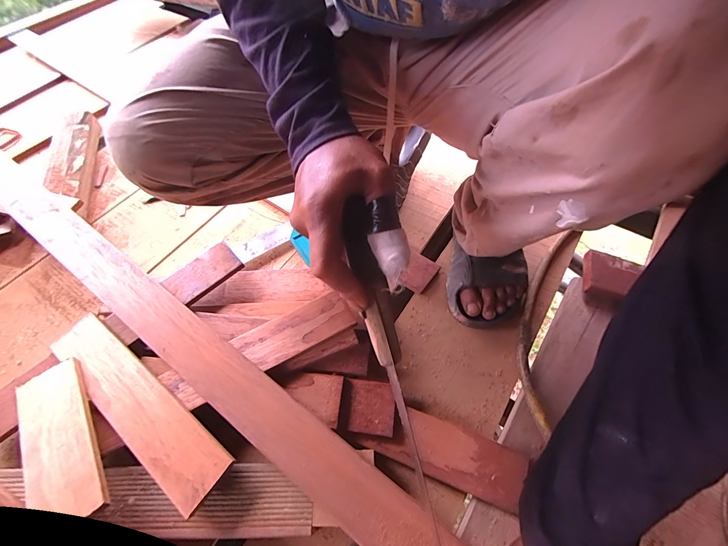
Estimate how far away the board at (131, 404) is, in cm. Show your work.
Edges: (62, 336), (210, 491)
Real size ≈ 26.4 cm
Size in the image = √((210 − 62)² + (491 − 336)²) = 214 px
Focal length ≈ 320 px
Distance from the camera = focal length × real size ÷ size in the image = 320 × 26.4 ÷ 214 = 39.5 cm
